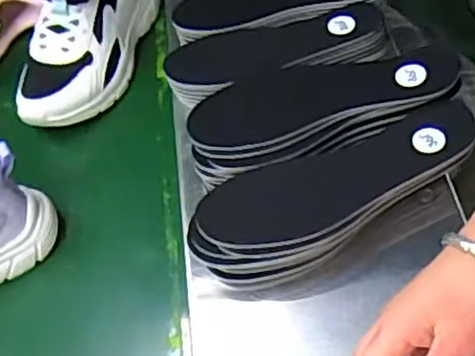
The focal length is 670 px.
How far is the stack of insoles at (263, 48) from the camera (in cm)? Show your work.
Endpoints: (167, 80), (386, 22)
Real size: about 22.8 cm
Apparent size = sqrt((386 - 167)^2 + (80 - 22)^2) = 227 px
Distance = focal length * real size / apparent size = 670 * 22.8 / 227 = 67.3 cm
